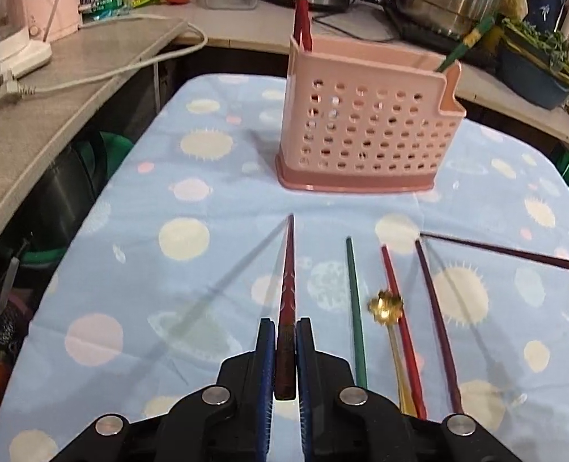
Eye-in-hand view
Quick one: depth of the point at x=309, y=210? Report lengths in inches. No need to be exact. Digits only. 13
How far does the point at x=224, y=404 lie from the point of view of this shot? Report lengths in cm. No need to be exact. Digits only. 7
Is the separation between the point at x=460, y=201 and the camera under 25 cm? no
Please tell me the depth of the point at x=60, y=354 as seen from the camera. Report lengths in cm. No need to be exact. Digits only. 21
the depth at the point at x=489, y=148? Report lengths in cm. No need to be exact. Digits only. 49
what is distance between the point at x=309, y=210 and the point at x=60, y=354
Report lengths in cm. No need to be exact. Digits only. 26
